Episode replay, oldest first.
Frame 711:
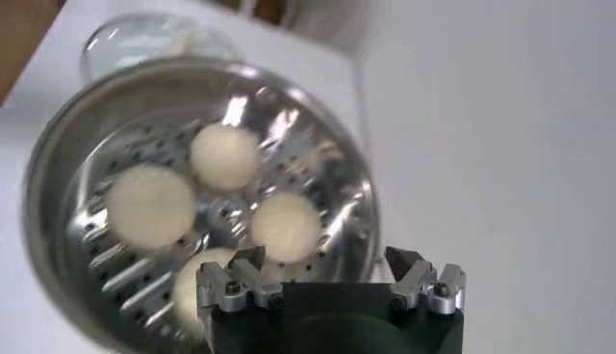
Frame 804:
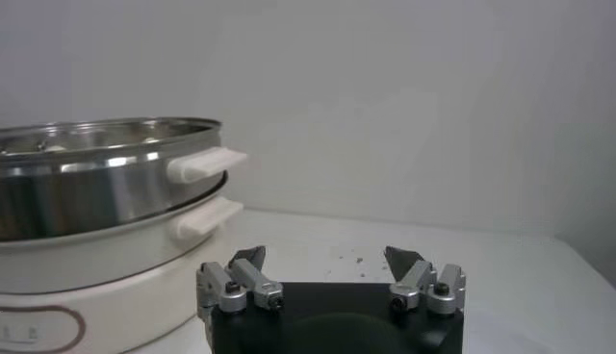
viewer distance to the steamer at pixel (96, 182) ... 27.1 centimetres
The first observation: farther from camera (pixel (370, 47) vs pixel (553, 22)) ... Pixel (370, 47)
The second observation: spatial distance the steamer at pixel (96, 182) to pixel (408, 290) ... 26.7 centimetres
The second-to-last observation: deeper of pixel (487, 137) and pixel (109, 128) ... Pixel (487, 137)
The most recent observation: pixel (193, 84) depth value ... 66.9 centimetres
